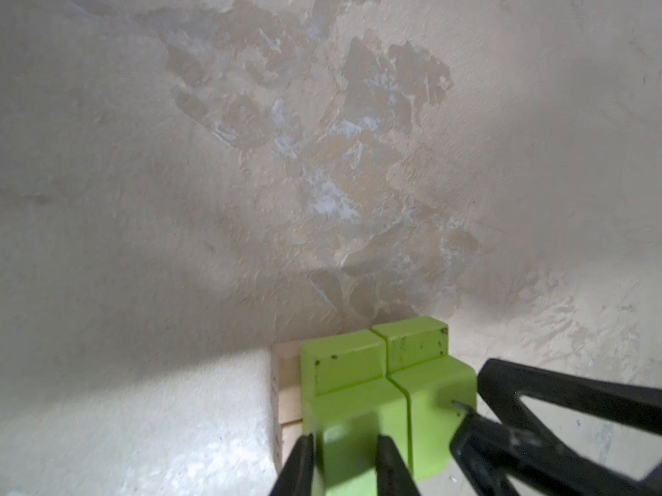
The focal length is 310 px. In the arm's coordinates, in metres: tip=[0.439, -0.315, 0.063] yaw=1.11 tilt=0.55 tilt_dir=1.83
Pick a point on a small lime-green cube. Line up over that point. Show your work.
Small lime-green cube: pixel (438, 381)
Where the gripper would land: (343, 427)
Error right in the picture ~ 0.037 m
Error up in the picture ~ 0.005 m
Picture right, in the arm's axes = (cos(yaw), sin(yaw)) = (cos(1.11), sin(1.11)) = (0.445, 0.896)
Picture up, in the arm's axes = (-sin(yaw), cos(yaw)) = (-0.896, 0.445)
Move = error right * picture right + error up * picture up = 0.037 * (0.445, 0.896) + 0.005 * (-0.896, 0.445) = (0.012, 0.035) m
Goal = tip + move = (0.439, -0.315) + (0.012, 0.035) = (0.451, -0.280) m
Length of the move = sqrt(0.012**2 + 0.035**2) = 0.037 m
Lined up to begin with (within 0.02 m)? 0.037 >= 0.02, so no
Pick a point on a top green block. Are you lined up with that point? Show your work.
Top green block: pixel (416, 337)
Where the gripper would land: (343, 427)
Error right in the picture ~ 0.039 m
Error up in the picture ~ 0.015 m
Picture right, in the arm's axes = (cos(yaw), sin(yaw)) = (cos(1.11), sin(1.11)) = (0.445, 0.896)
Picture up, in the arm's axes = (-sin(yaw), cos(yaw)) = (-0.896, 0.445)
Move = error right * picture right + error up * picture up = 0.039 * (0.445, 0.896) + 0.015 * (-0.896, 0.445) = (0.004, 0.042) m
Goal = tip + move = (0.439, -0.315) + (0.004, 0.042) = (0.443, -0.273) m
Length of the move = sqrt(0.004**2 + 0.042**2) = 0.042 m
Lined up (within 0.02 m)? 0.042 >= 0.02, so no
